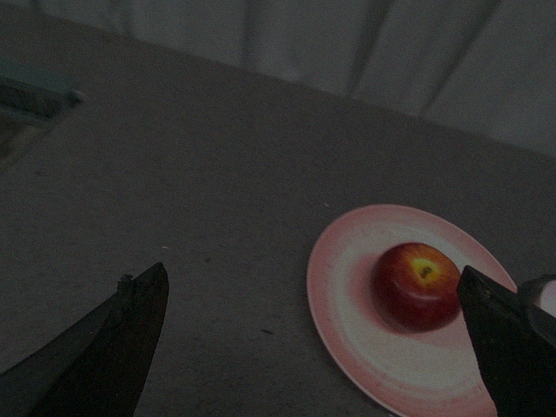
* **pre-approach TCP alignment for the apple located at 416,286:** Right: 10.6 centimetres; down: 13.0 centimetres
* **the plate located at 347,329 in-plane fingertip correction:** Right: 5.6 centimetres; down: 19.1 centimetres
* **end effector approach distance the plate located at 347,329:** 14.9 centimetres
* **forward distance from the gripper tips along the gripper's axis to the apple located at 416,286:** 14.0 centimetres
